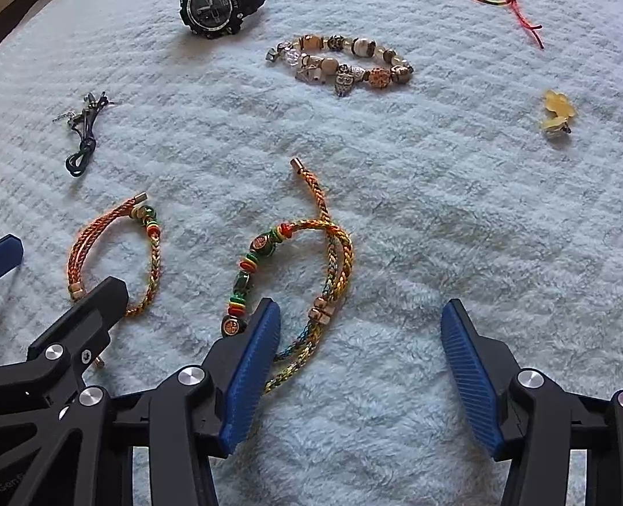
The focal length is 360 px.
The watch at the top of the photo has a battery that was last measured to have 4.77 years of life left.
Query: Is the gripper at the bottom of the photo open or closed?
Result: The gripper is open.
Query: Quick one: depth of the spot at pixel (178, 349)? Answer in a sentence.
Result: The camera is 12.4 centimetres from the spot at pixel (178, 349).
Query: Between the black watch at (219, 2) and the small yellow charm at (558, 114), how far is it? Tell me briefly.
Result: Best guess: 23.7 centimetres.
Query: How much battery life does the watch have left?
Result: The watch has 4.77 years of battery life left.
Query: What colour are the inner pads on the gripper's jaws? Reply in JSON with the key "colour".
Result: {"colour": "blue"}
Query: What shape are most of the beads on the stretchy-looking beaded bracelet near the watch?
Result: Most of the beads on that bracelet are round.
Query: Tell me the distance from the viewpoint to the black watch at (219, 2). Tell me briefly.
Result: Approximately 20.5 centimetres.
